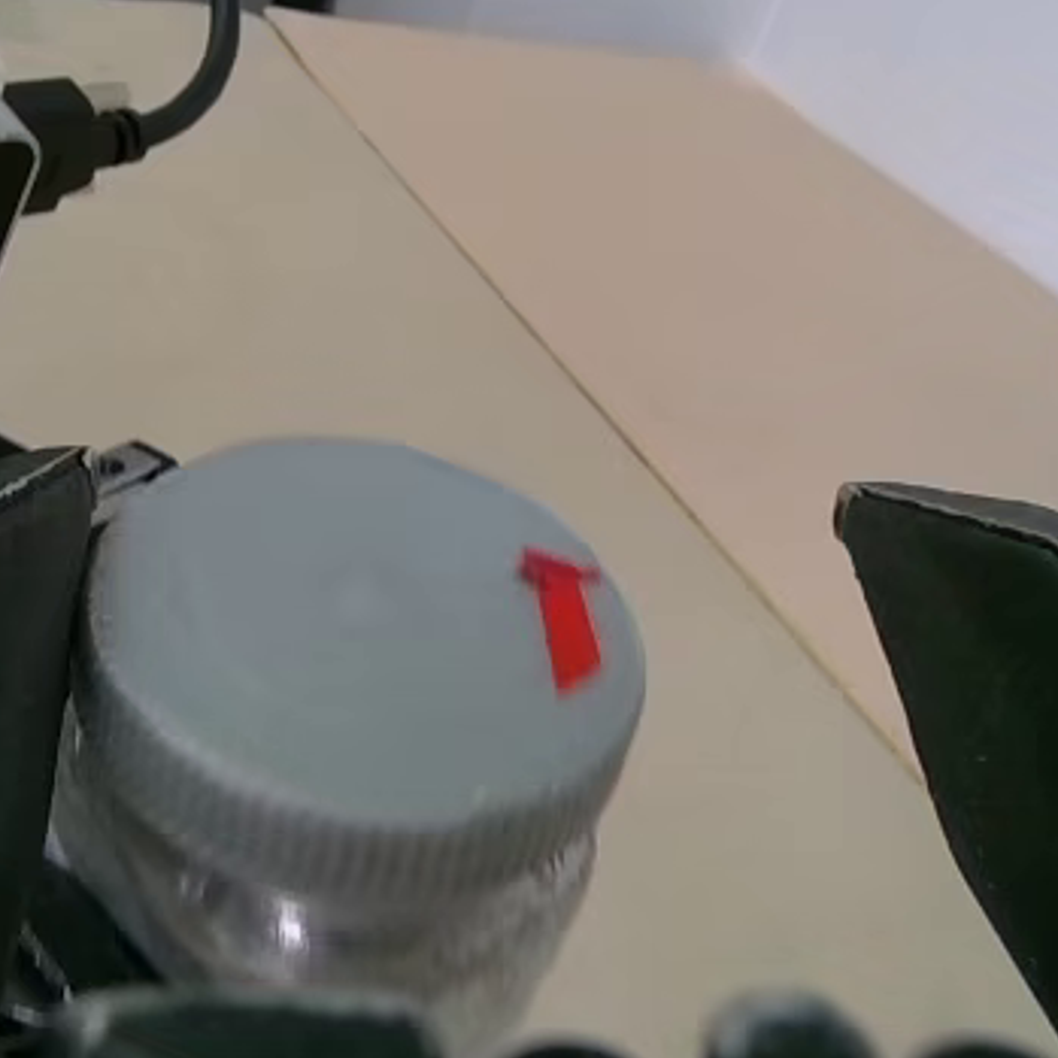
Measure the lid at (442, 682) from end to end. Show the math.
Physical size ≈ 4.2 cm
Edge pixels: (93, 631), (639, 712)
Apparent size = √((639 - 93)² + (712 - 631)²) = 552 px
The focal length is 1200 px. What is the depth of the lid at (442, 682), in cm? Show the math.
Depth = focal length · physical size / apparent size = 1200 · 4.2 / 552 = 9.1 cm
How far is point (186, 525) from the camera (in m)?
0.100
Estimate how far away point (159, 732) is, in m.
0.083
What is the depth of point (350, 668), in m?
0.090
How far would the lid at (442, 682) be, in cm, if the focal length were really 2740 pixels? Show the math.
Depth = focal length · physical size / apparent size = 2740 · 4.2 / 552 = 20.8 cm
